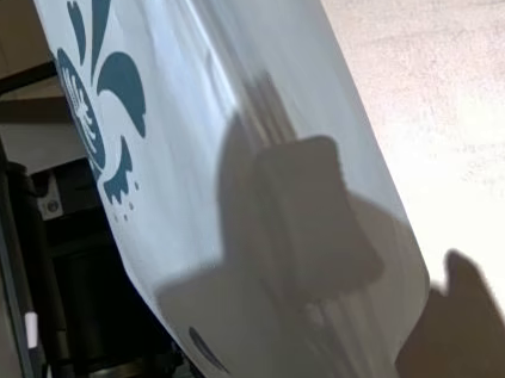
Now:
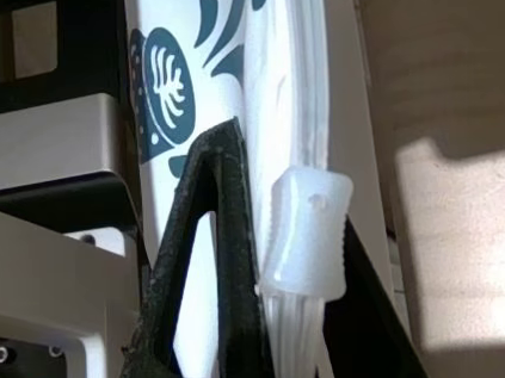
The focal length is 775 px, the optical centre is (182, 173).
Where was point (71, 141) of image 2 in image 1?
out of view
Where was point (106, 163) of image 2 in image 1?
out of view
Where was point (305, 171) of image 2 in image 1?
moved
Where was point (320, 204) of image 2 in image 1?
moved
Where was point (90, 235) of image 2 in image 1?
out of view
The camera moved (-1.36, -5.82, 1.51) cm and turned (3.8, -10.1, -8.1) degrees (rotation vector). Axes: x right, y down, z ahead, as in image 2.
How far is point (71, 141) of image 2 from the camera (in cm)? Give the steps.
Same point in image 1: out of view, so can't triangulate
Depth: about 46.9 cm
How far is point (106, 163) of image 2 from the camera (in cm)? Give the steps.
Same point in image 1: out of view, so can't triangulate
Depth: about 45.8 cm
